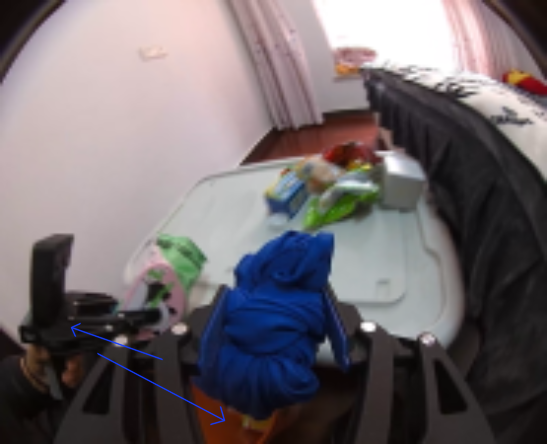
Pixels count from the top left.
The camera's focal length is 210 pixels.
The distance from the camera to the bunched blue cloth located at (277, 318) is 91 mm.
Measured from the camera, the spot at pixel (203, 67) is 912 mm away.
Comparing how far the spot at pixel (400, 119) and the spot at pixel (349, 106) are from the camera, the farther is the spot at pixel (349, 106).
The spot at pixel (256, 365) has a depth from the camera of 84 mm.
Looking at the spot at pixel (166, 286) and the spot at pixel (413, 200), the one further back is the spot at pixel (413, 200).
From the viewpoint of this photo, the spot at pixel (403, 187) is 261 mm away.
